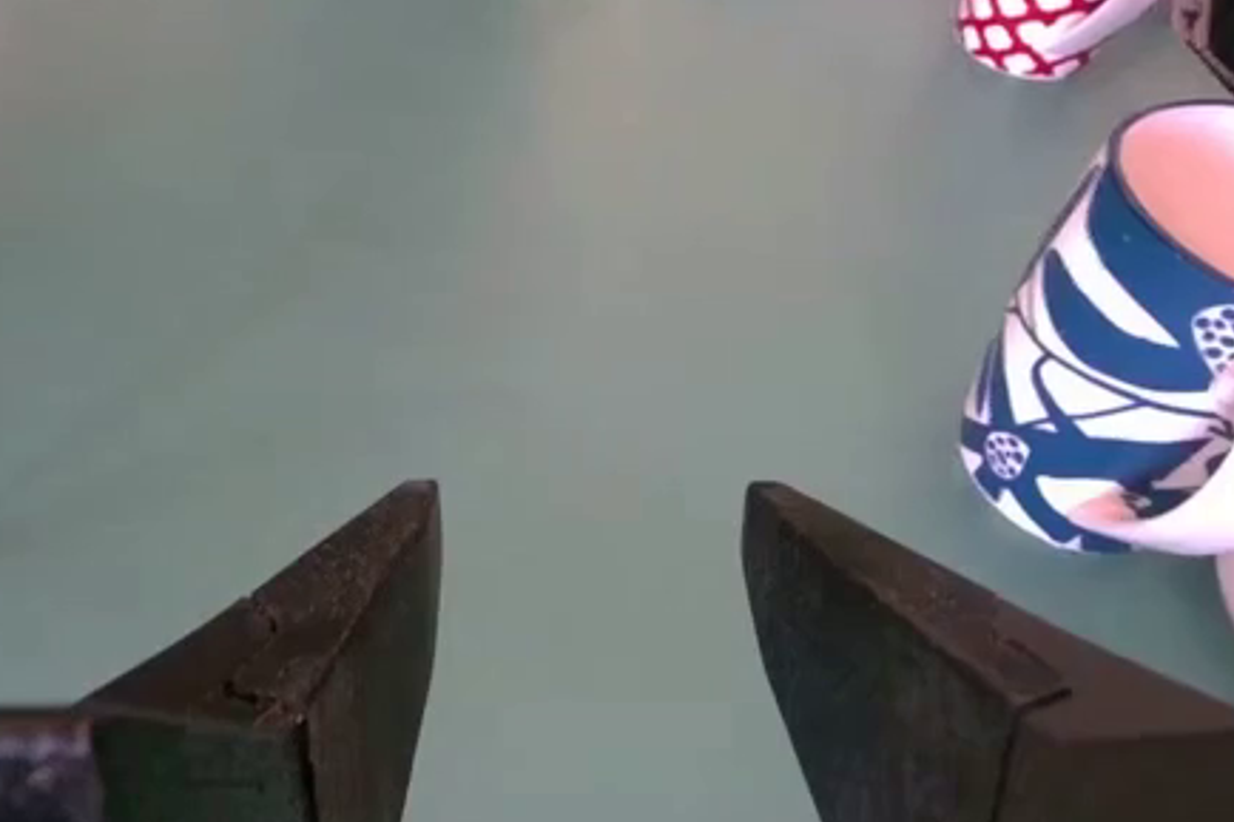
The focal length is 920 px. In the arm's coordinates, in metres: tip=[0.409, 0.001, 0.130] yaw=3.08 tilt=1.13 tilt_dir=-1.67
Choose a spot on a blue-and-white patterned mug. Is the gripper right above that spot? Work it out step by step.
Blue-and-white patterned mug: pixel (1206, 331)
Spot straight below the gripper: below the picture
Offset right in the picture ≈ 0.142 m
Offset up in the picture ≈ 0.080 m
Picture right, in the arm's axes = (cos(yaw), sin(yaw)) = (cos(3.08), sin(3.08)) = (-0.998, 0.062)
Picture up, in the arm's axes = (-sin(yaw), cos(yaw)) = (-0.062, -0.998)
Move = offset right × picture right + offset up × picture up = 0.142 × (-0.998, 0.062) + 0.080 × (-0.062, -0.998) = (-0.147, -0.071) m
Target = tip + move = (0.409, 0.001) + (-0.147, -0.071) = (0.262, -0.070) m
Distance to move = √((-0.147)² + (-0.071)²) = 0.163 m
Lined up (within 0.02 m)? 0.163 ≥ 0.02, so no
